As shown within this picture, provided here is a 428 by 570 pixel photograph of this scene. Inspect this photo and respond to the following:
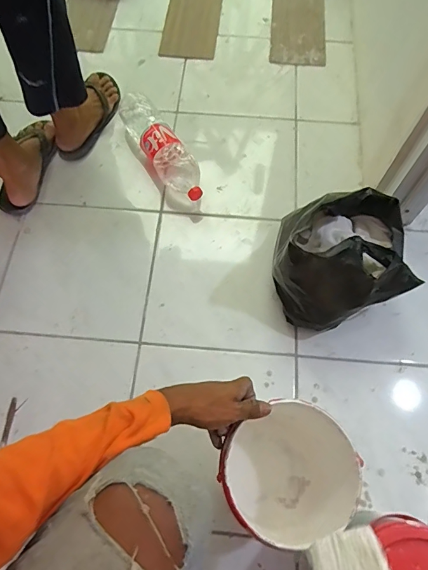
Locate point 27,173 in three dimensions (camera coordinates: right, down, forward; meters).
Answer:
(-0.396, -0.237, 0.838)

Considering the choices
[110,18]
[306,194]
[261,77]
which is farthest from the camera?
[110,18]

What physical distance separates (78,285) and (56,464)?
50.6 centimetres

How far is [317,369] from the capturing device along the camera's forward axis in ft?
2.439

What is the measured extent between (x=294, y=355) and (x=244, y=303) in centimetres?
14.0

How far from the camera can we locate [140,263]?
821 mm

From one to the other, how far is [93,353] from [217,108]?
2.229ft

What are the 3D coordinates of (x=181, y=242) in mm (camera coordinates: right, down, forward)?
(-69, -92, 851)

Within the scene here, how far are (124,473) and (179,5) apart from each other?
1.297 m

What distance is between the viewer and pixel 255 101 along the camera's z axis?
1.018 m

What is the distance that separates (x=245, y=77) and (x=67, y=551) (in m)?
1.083

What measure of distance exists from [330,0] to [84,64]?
28.95 inches

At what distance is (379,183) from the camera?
0.810 metres

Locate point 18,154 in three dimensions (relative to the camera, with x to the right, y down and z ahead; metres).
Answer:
(-0.398, -0.265, 0.802)

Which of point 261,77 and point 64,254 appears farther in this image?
point 261,77

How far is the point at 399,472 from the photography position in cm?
67.2

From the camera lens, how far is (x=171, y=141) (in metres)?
0.871

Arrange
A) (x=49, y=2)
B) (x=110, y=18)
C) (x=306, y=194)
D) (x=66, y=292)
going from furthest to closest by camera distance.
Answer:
(x=110, y=18) → (x=306, y=194) → (x=66, y=292) → (x=49, y=2)

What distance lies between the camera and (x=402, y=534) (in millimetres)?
473

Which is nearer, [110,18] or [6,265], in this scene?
[6,265]

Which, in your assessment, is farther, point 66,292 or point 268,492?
point 66,292

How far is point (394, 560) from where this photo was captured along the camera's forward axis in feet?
1.505

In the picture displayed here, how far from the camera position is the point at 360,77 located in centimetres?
102.2
